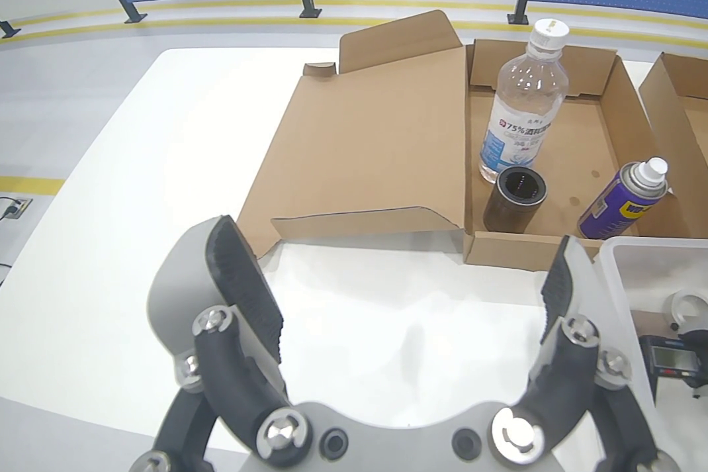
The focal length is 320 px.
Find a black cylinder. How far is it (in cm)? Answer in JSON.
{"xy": [513, 200], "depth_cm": 30.5}
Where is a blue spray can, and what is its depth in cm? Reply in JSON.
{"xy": [620, 200], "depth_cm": 29.5}
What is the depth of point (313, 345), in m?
0.310
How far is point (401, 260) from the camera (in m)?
0.354
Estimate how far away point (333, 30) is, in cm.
214.8
